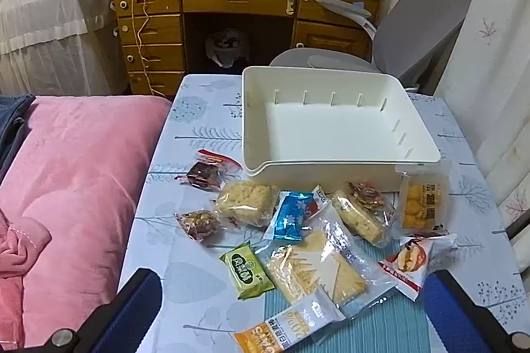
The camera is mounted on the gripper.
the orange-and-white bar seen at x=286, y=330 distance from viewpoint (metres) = 0.344
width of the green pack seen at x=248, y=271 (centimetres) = 4.1
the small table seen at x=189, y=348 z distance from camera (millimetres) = 341
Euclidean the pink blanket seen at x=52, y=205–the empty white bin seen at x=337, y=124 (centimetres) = 67.3
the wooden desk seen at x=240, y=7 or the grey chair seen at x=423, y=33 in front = grey chair
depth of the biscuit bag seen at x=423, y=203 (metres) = 0.448
